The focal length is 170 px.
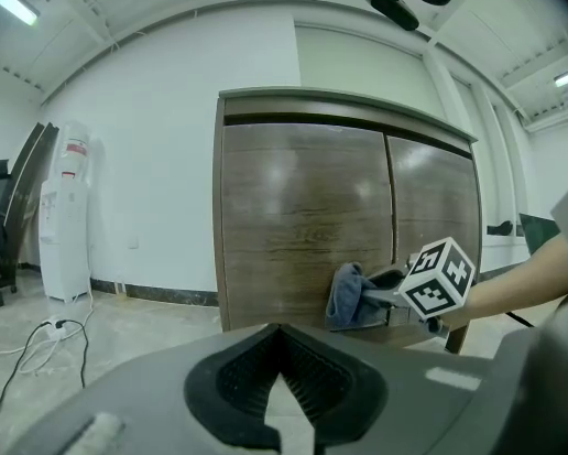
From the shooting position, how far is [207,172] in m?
0.833

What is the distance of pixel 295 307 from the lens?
315 mm

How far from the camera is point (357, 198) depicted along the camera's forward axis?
0.330m

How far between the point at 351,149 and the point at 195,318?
0.913 meters

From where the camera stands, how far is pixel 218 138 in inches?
12.32

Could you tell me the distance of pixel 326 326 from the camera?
31.2cm

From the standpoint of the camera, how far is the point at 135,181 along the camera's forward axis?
0.805 metres

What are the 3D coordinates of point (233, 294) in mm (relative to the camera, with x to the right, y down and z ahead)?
(-101, 135, 306)

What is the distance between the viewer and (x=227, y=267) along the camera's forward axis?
30.7cm

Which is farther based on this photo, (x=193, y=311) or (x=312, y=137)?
(x=193, y=311)

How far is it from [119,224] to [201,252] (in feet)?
2.097

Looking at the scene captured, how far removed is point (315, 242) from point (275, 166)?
0.168 meters

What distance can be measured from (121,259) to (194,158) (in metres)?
0.804

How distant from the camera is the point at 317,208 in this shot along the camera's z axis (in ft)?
1.063

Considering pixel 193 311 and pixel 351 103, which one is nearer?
pixel 351 103

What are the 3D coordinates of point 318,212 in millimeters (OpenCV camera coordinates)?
(68, -31, 324)

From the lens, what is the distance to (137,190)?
0.803 meters

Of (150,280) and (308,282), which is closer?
(308,282)

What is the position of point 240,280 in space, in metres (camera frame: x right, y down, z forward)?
(-0.086, 0.104, 0.309)

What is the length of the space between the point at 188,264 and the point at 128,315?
0.439m

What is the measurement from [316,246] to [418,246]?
25.4 cm
